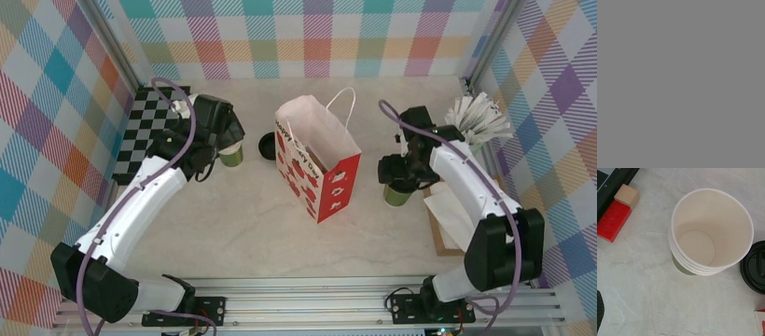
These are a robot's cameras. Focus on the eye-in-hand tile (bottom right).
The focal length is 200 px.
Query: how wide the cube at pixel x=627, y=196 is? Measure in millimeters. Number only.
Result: 38
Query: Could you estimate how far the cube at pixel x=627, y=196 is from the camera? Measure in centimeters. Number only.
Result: 33.7
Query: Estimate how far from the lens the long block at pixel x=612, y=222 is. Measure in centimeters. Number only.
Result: 32.7
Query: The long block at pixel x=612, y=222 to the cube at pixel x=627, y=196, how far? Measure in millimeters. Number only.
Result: 49
